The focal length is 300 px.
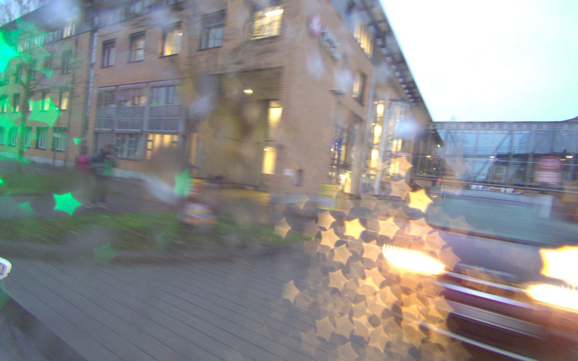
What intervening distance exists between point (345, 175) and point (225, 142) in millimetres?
14012

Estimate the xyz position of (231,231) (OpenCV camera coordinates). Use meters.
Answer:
(-1.39, 0.97, 6.96)

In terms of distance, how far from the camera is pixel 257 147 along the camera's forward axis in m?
21.4

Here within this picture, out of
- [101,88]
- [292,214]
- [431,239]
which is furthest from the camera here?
[101,88]

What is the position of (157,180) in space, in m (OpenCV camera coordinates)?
(-8.60, -0.47, 19.22)

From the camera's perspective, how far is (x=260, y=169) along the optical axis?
21.1m

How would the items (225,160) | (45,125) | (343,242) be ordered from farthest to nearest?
(45,125)
(225,160)
(343,242)

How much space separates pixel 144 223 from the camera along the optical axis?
668 cm

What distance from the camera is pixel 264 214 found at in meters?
10.7

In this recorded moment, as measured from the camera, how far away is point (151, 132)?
19695 millimetres

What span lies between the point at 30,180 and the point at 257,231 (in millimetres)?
12345

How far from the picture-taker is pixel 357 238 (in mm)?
7750

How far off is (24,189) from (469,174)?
147 feet

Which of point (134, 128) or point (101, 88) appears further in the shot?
point (101, 88)

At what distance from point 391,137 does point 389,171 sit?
446cm

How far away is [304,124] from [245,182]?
7818mm

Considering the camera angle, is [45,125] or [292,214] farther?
[45,125]

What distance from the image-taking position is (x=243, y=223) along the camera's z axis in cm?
810

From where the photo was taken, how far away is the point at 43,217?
6291mm

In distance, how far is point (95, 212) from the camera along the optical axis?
7.98 metres

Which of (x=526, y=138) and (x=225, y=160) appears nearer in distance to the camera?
(x=526, y=138)

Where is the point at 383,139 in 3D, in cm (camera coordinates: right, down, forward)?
(1061, -544, 3386)

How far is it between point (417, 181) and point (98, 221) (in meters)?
50.7
